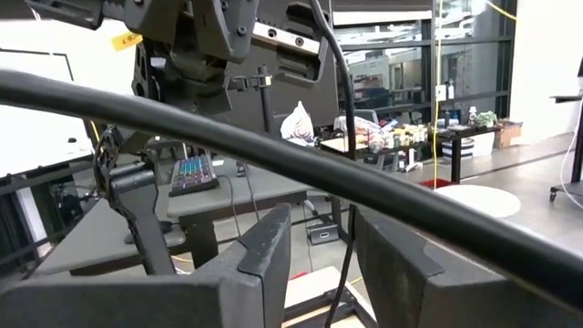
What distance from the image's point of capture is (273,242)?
0.073 m

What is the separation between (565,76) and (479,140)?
1288mm

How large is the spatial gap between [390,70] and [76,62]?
11.278 ft

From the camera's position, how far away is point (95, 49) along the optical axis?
8.786 feet

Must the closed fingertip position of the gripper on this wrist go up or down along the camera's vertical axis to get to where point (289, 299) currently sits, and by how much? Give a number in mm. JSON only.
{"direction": "down", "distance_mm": 313}

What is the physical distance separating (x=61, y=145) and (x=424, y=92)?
410.9 cm

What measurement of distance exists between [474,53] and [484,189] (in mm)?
3399

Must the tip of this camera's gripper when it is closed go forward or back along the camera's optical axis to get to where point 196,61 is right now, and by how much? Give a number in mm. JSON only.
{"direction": "forward", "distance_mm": 92}

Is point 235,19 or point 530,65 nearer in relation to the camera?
point 235,19

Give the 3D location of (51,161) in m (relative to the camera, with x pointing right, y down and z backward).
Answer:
(-2.019, -0.026, -2.392)

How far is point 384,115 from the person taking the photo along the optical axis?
388.6 centimetres

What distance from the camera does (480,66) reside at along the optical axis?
4.179 metres

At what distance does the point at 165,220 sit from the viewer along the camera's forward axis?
876 mm

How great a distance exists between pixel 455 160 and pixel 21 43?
13.295 ft

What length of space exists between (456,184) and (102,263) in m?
3.119

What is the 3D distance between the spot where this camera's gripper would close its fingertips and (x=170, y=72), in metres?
0.208

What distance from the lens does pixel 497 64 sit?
426.6cm

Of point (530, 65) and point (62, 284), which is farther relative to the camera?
point (530, 65)

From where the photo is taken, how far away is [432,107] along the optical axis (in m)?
4.047

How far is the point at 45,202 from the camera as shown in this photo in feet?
8.569

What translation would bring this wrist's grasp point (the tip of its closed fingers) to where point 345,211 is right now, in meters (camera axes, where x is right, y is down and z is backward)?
(0.501, 0.476, -2.998)

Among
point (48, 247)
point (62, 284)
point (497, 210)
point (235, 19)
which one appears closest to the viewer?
point (62, 284)

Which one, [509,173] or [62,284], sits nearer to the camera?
[62,284]

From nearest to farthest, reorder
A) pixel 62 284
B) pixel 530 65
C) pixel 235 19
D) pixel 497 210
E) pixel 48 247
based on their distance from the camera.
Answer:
pixel 62 284 → pixel 235 19 → pixel 497 210 → pixel 48 247 → pixel 530 65

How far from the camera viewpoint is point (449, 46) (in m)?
3.993

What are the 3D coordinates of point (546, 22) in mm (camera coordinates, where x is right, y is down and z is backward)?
(3272, -1876, -3841)

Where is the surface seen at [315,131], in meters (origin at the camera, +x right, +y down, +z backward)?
(0.211, -0.380, -3.376)
